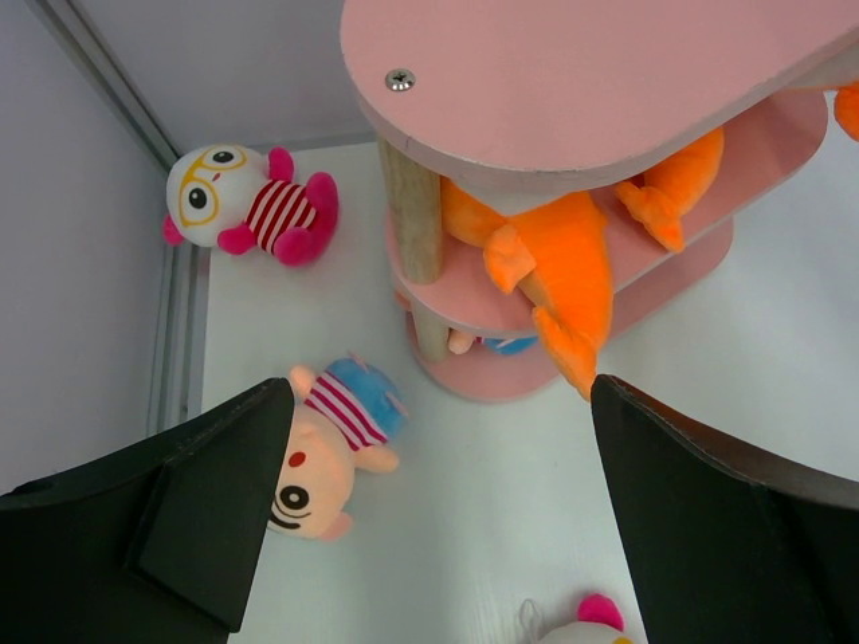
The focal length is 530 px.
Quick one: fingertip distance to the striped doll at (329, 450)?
31.6 cm.
